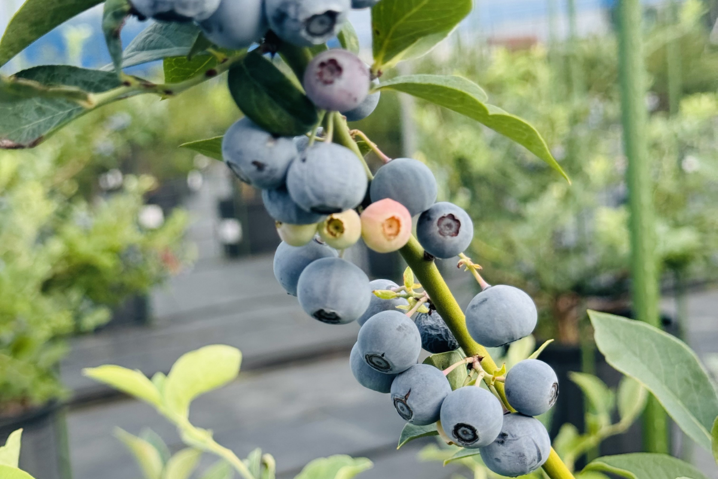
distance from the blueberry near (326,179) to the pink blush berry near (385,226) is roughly 0.020 m
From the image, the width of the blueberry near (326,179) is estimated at 0.017 m.
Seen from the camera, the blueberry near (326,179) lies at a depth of 0.208 m.
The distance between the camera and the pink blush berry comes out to 0.220 m.
